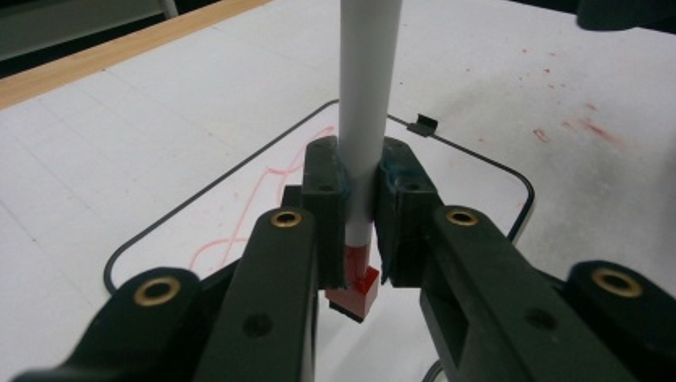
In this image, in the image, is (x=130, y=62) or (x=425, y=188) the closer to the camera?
(x=425, y=188)

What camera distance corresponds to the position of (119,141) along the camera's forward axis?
0.252 metres

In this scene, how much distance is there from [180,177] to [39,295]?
0.309ft

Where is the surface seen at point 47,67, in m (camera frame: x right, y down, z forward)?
(-0.302, -0.129, 0.361)

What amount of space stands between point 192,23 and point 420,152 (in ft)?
1.139

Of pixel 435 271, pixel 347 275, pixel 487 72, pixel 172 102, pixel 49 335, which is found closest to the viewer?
pixel 435 271

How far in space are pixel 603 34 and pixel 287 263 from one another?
0.472 meters

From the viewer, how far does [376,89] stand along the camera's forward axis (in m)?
0.081

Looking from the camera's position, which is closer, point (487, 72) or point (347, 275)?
point (347, 275)

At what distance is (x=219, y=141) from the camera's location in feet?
0.830

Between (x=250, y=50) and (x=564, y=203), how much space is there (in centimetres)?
30.1

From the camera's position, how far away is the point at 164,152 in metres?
0.244

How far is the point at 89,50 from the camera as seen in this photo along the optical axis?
38.6 centimetres

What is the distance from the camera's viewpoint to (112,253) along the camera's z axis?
0.617 ft

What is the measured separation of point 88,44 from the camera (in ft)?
4.674

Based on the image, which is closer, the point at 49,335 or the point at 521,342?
the point at 521,342

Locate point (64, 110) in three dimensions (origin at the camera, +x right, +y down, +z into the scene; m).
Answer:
(-0.218, -0.064, 0.276)

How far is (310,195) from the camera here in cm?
7.8

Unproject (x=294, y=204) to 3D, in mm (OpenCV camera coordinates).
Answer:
(-11, 4, 91)

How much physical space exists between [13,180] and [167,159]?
0.095 m

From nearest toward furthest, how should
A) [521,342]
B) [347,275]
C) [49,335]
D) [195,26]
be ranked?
1. [521,342]
2. [347,275]
3. [49,335]
4. [195,26]

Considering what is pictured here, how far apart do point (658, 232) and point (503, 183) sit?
8.7cm

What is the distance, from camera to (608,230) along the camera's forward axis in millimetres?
202
